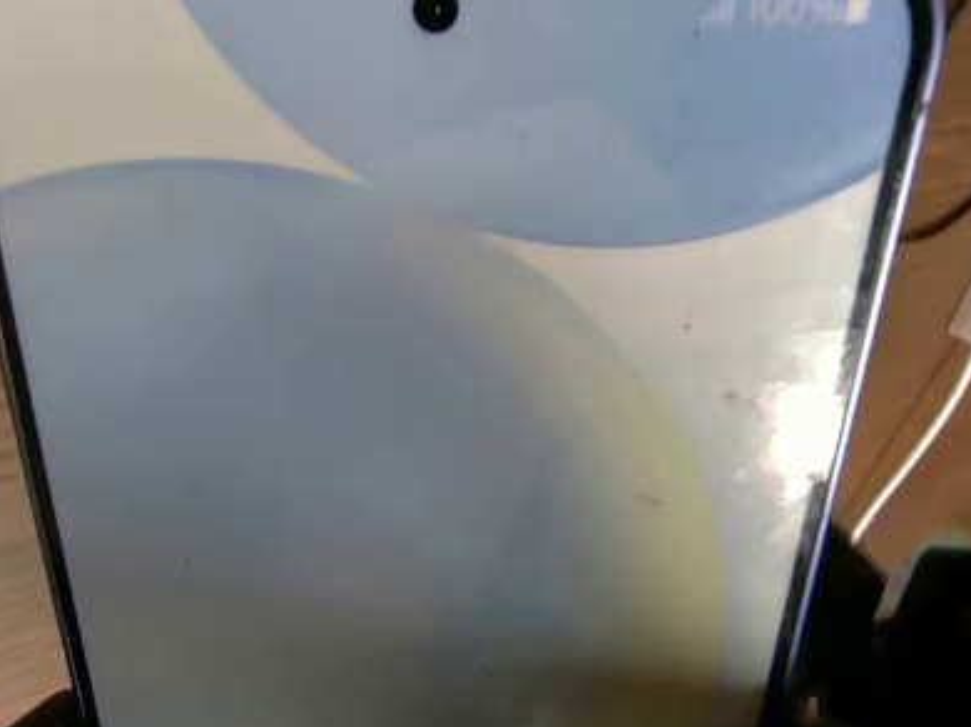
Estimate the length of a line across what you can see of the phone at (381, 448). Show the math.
Physical size: about 7.3 cm
Endpoints: (23, 448), (840, 448)
Apparent size = 840 - 23 = 817 px
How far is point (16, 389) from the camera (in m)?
0.070
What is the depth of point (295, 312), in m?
0.067
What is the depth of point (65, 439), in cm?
7.1
